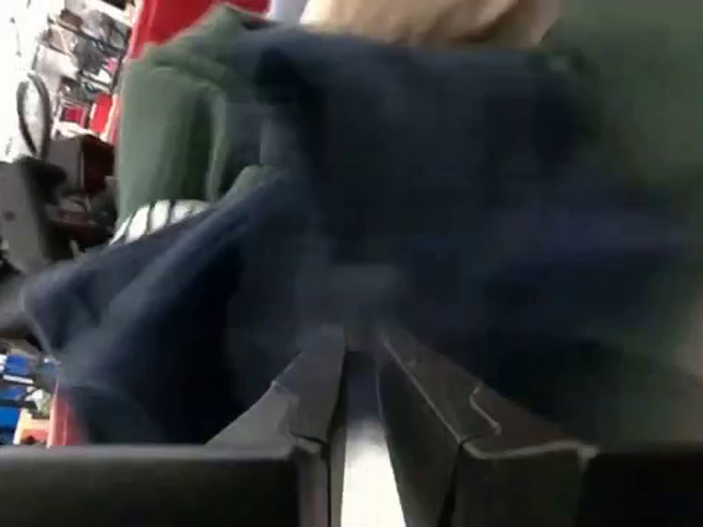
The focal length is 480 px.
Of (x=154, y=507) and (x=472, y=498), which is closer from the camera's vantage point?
(x=154, y=507)

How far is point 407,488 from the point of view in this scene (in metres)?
0.091

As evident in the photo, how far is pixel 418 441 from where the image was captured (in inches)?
3.24

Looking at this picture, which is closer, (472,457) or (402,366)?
(472,457)

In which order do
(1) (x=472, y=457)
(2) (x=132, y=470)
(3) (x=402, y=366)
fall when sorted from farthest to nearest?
(3) (x=402, y=366), (1) (x=472, y=457), (2) (x=132, y=470)

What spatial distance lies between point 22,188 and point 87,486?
0.853 ft

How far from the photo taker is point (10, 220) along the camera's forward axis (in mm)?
238

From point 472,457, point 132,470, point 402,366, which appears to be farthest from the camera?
point 402,366

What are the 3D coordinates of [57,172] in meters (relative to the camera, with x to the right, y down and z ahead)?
(-0.169, -0.053, 0.259)

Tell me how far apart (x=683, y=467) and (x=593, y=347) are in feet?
0.397

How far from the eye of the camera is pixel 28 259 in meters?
0.230

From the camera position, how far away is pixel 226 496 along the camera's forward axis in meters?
0.034

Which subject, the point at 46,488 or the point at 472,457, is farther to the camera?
the point at 472,457

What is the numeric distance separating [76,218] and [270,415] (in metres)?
0.248

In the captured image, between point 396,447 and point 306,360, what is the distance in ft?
0.103

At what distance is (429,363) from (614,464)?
4.4cm

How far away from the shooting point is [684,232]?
0.472ft

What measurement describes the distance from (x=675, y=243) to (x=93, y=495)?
15.9 cm

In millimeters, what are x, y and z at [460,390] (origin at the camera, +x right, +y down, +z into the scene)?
(16, 19, 71)

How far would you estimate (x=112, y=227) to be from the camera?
0.276 metres

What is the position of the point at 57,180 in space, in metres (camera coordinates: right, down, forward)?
(-0.171, -0.048, 0.262)

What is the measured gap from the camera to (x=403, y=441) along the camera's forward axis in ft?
0.300

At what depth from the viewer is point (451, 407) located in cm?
6.8
